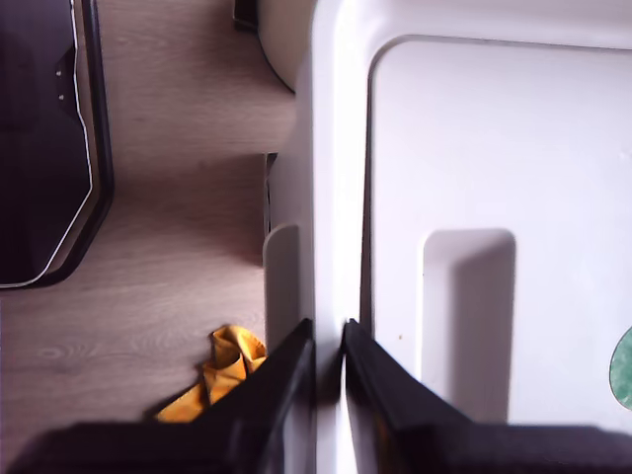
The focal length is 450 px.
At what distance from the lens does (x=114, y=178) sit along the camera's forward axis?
735 millimetres

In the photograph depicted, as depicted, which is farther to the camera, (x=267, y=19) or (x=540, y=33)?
(x=267, y=19)

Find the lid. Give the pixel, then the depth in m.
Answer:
(475, 197), 0.163 m

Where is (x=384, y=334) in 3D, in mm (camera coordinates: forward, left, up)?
(167, -23, -36)

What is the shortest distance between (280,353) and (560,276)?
120mm

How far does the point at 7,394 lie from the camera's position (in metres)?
0.764

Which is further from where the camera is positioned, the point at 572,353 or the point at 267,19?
the point at 267,19

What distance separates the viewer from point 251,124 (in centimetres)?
77.8

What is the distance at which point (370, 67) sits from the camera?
0.506 ft

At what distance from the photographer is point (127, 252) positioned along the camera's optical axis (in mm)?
762

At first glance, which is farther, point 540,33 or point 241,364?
point 241,364

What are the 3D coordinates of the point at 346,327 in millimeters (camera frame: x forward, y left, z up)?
(122, -6, -24)

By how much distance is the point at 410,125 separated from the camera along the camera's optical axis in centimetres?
15.7

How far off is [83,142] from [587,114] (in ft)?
2.077

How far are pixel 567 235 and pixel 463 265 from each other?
0.129 ft

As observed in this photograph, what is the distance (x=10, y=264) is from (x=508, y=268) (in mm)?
671

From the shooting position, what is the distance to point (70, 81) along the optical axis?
634 millimetres

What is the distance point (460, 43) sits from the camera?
15.5 centimetres
